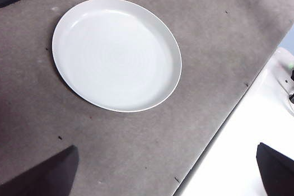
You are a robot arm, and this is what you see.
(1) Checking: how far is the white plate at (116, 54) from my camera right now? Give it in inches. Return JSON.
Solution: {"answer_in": 15.1}
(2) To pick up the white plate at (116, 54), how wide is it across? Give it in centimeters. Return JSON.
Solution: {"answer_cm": 19.0}
